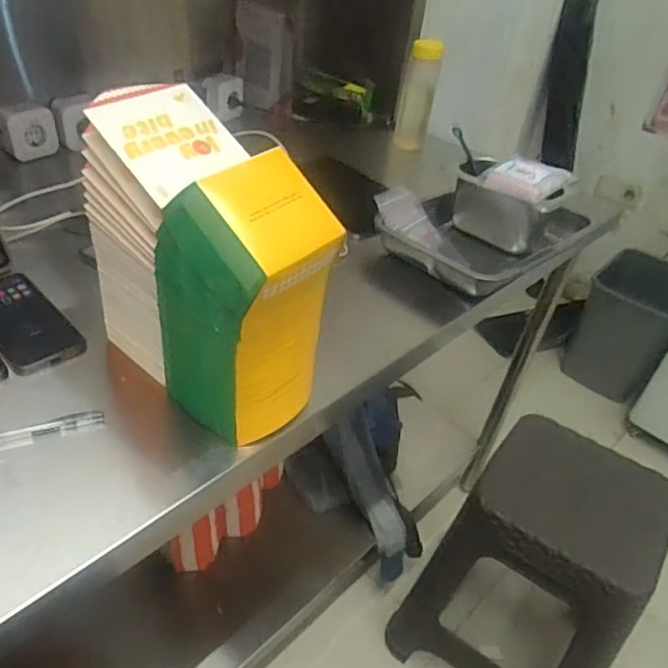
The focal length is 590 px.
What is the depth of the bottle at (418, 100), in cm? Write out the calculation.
Endpoints: (429, 37), (406, 150)
True size ~ 21.5 cm
Apparent size = sqrt((429 - 406)**2 + (150 - 37)**2) = 115 px
Distance = focal length * true size / apparent size = 590 * 21.5 / 115 = 110.3 cm
